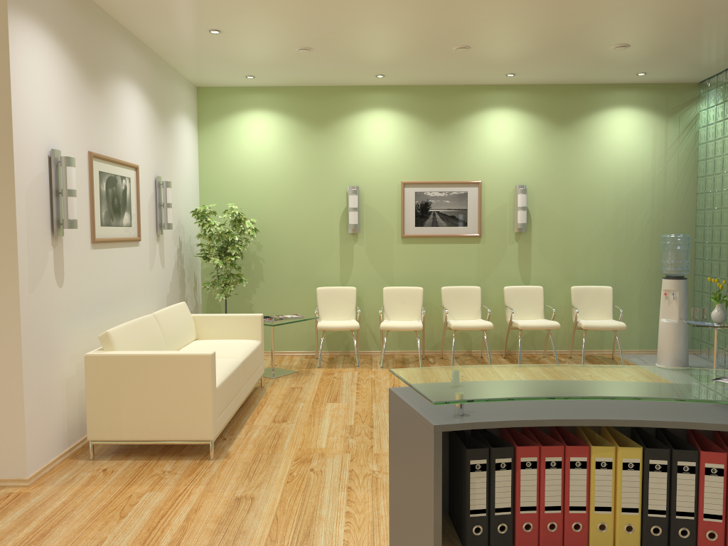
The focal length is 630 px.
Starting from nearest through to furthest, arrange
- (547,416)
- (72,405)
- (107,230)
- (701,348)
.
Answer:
(547,416) < (72,405) < (107,230) < (701,348)

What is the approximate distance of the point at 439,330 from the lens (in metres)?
7.95

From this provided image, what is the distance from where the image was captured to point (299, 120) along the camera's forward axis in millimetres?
7791

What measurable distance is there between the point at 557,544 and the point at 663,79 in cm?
728

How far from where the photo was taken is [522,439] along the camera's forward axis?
5.81 ft

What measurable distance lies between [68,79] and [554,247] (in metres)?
5.71

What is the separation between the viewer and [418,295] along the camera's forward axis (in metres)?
7.67

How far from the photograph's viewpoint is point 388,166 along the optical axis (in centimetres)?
782

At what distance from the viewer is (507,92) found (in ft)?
25.4

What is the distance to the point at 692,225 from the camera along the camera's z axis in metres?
7.83

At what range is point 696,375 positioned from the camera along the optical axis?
1843mm

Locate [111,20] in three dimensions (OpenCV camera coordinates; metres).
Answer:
(-2.09, -2.09, 5.21)

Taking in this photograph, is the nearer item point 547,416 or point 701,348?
point 547,416

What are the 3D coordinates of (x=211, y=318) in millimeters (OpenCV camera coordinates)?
(-1509, 447, 6239)

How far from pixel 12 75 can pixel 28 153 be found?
467 millimetres

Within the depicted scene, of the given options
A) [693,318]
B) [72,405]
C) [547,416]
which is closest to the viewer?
[547,416]

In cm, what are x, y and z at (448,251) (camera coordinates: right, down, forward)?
(106, -27, 788)

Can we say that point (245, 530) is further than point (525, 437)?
Yes

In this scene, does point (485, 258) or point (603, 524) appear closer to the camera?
point (603, 524)

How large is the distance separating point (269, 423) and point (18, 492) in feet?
6.18

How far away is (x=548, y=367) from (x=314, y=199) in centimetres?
612

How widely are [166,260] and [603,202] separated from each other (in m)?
5.25

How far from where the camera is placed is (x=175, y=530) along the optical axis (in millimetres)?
3309
